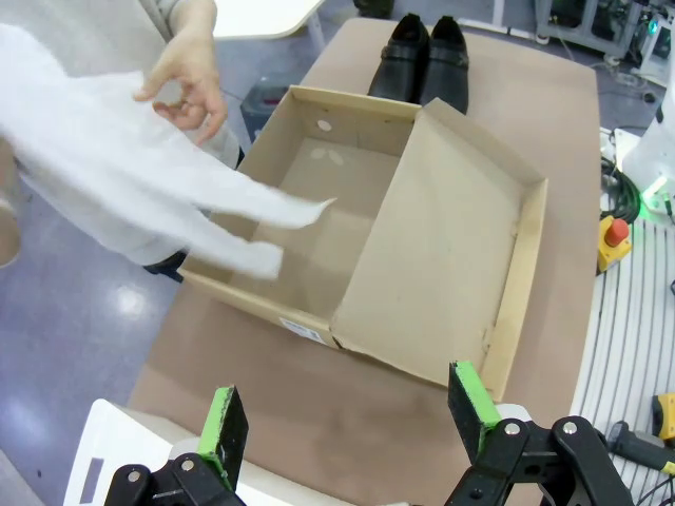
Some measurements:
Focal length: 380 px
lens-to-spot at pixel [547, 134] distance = 0.589 m
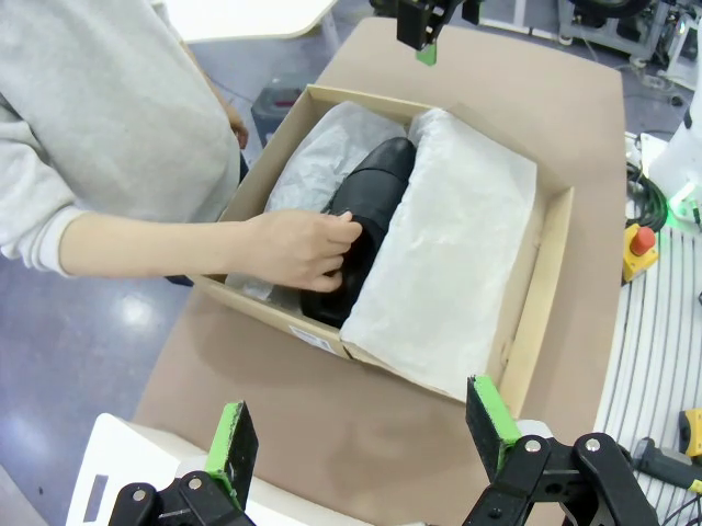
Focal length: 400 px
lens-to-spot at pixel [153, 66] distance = 0.494 m
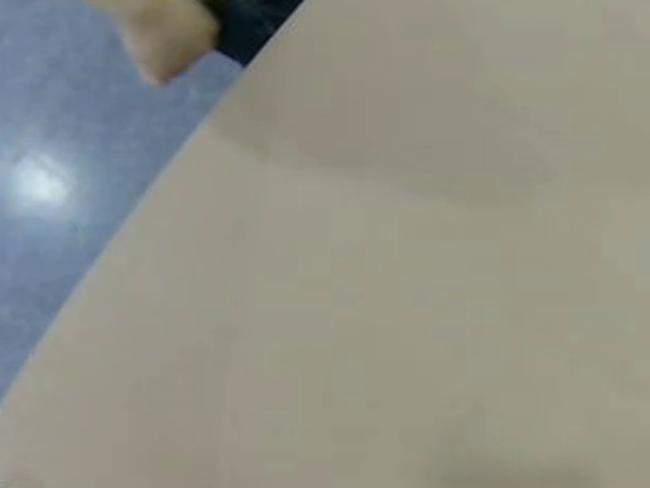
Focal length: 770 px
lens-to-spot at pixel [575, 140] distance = 0.479 m
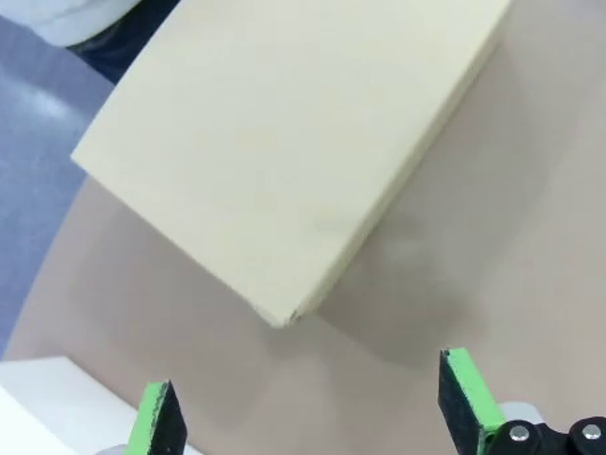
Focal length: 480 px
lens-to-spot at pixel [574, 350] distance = 0.391 m
